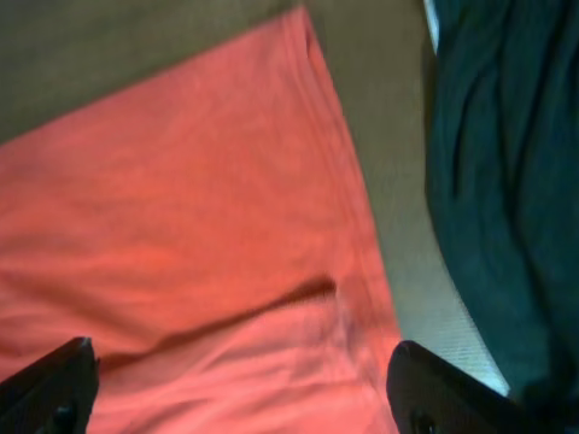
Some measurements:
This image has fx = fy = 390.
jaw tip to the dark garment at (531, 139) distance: 23.1 centimetres
